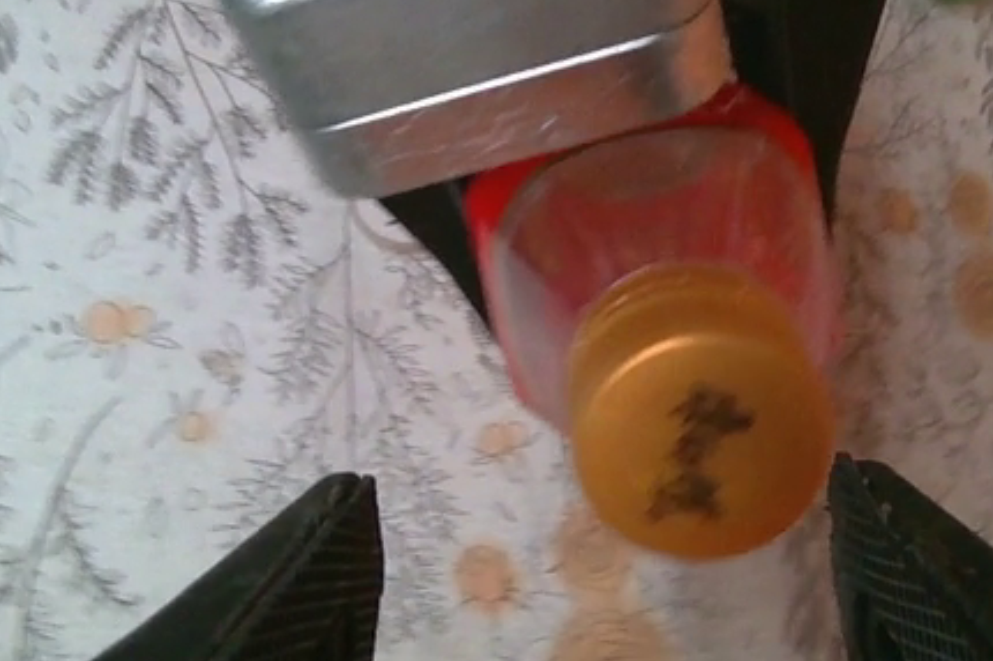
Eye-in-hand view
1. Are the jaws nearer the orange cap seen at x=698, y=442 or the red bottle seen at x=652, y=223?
Of the orange cap seen at x=698, y=442 and the red bottle seen at x=652, y=223, the one the claw is nearest to is the orange cap.
